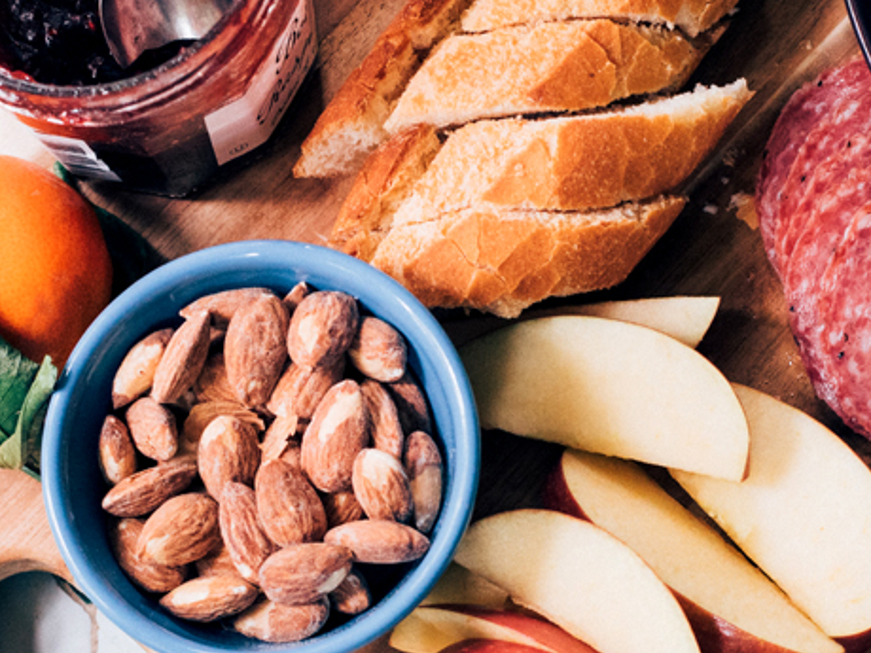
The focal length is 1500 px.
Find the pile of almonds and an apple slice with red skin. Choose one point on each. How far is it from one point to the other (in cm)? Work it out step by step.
Pile of almonds: at (269, 460), depth ~ 33.9 cm
Apple slice with red skin: at (697, 572), depth ~ 37.0 cm
Offset in the image plane ~ 10.4 cm
Depth offset = 37.0 - 33.9 = 3.1 cm
Straight-line distance = sqrt(offset in the image plane**2 + depth offset**2) = sqrt(10.4**2 + 3.1**2) = 10.9 cm
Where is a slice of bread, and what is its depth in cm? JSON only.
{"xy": [574, 158], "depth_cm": 35.8}
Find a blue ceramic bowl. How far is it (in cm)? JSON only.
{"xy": [91, 405], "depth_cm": 34.3}
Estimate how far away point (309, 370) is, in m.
0.340
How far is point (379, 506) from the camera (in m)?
0.331
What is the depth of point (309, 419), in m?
0.342
